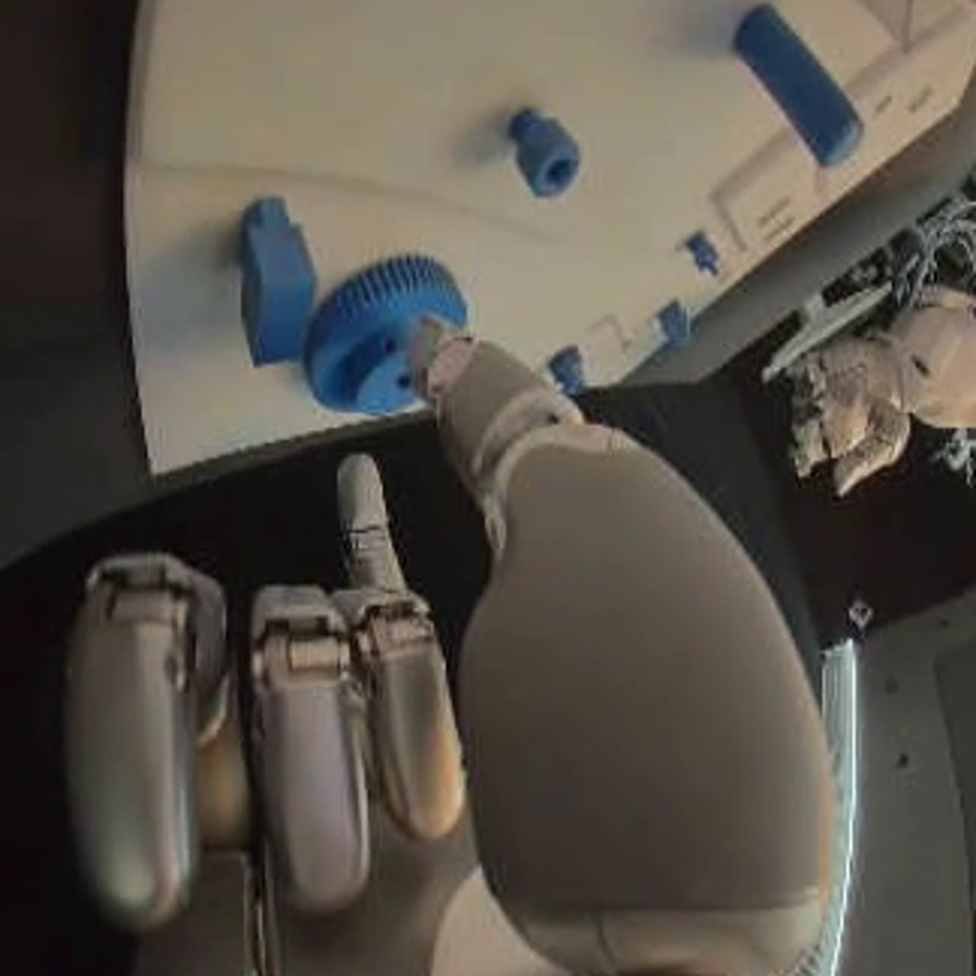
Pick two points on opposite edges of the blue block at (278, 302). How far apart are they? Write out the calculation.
Physical size: about 3.2 cm
Endpoints: (273, 197), (282, 362)
Size in pixels = sqrt((282 - 273)^2 + (362 - 197)^2) = 165 px
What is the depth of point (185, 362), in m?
0.098
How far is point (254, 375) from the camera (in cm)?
12.3
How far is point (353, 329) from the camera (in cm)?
11.4
